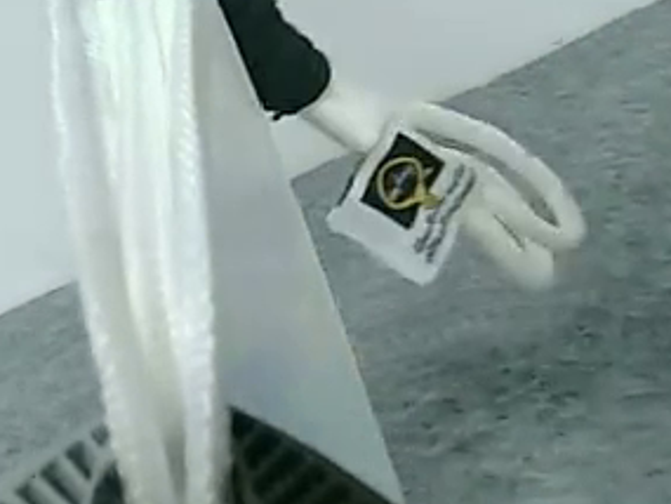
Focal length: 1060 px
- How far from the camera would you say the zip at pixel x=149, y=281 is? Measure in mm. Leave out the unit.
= 127
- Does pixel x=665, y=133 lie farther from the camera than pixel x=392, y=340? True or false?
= True
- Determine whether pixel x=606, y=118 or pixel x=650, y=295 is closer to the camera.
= pixel x=650, y=295
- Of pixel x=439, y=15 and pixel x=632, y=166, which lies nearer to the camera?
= pixel x=632, y=166
